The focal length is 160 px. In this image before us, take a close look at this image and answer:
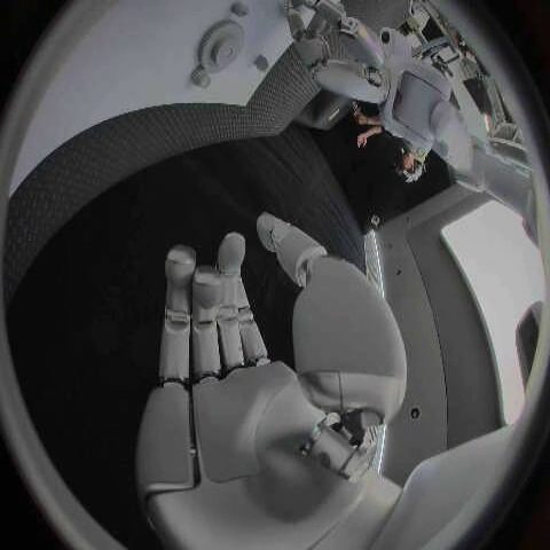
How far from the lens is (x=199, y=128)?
225 mm

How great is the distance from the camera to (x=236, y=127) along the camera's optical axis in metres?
0.325

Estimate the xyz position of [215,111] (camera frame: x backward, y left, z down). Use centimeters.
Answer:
(-21.7, 10.3, -24.5)

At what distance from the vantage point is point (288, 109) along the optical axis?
432 millimetres

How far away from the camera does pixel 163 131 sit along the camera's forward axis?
0.518ft

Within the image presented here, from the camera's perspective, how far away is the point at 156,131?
146mm

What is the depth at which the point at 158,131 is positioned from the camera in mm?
150

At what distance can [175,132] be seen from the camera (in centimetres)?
18.2

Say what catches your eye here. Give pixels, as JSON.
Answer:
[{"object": "board", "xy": [103, 70]}]

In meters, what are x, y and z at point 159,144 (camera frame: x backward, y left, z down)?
(-0.173, 0.175, -0.164)

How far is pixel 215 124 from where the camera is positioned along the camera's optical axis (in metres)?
0.251
